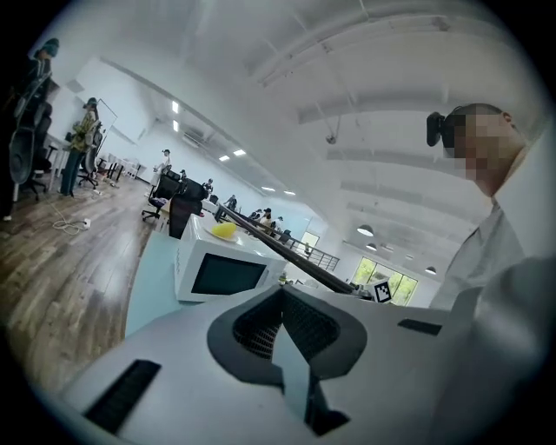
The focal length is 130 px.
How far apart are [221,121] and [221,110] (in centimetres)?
18.1

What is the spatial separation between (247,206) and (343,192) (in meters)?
4.58

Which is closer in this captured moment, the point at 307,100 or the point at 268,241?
the point at 268,241

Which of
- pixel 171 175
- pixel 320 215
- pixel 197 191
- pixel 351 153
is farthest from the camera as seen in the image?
pixel 320 215

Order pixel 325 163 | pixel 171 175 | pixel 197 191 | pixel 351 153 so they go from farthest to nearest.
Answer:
pixel 325 163
pixel 351 153
pixel 171 175
pixel 197 191

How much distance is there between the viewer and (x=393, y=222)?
13.855ft

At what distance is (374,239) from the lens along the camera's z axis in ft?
18.26

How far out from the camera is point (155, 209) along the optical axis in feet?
7.15

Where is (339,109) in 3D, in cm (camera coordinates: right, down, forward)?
(116.8, -215.4, 191.8)

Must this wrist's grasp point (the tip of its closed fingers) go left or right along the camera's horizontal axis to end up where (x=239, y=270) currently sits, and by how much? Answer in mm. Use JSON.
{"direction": "left", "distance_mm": 155}

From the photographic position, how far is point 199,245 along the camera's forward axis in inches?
14.00

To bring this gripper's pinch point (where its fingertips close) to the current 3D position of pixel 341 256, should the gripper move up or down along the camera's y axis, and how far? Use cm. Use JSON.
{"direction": "down", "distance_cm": 171.4}

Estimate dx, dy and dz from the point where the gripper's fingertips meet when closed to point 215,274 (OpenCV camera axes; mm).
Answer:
(-224, 130, 306)

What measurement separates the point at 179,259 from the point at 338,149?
399.4 cm

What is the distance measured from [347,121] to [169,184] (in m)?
4.10

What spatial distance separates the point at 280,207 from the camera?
20.441 ft

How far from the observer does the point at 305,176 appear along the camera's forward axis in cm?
346.4

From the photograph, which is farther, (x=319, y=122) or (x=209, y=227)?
(x=319, y=122)

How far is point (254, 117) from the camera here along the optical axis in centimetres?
203.0

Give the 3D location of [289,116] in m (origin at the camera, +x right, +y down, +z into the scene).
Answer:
(0.260, -2.350, 2.453)

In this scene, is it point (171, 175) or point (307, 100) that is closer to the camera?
point (307, 100)

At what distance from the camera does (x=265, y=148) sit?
95.24 inches

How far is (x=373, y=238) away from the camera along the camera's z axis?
560.1 centimetres

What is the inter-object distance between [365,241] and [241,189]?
6.85 metres

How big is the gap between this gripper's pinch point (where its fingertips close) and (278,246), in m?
0.99

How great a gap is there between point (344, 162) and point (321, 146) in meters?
0.82

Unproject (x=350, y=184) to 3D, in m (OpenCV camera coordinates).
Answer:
(2.617, -1.342, 4.310)
